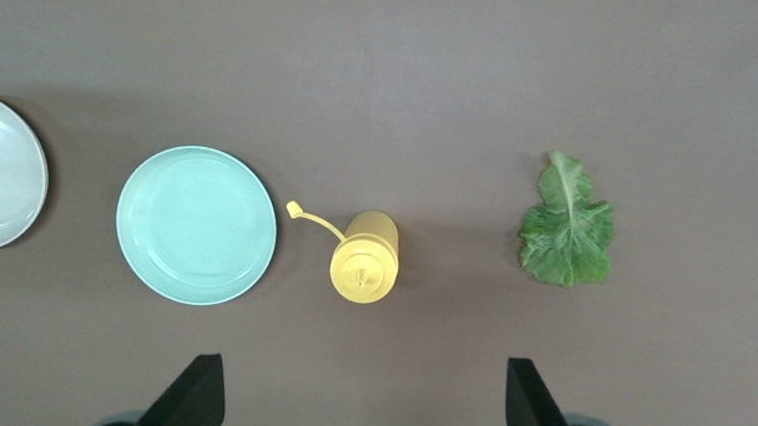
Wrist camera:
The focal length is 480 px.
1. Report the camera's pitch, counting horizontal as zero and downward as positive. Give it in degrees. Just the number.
80
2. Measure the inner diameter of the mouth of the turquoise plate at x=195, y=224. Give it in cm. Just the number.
18
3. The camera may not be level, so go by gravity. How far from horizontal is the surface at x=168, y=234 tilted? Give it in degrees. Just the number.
3
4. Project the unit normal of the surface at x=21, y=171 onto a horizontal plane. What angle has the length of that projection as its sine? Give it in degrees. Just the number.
7
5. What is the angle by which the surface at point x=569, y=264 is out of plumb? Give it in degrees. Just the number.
84
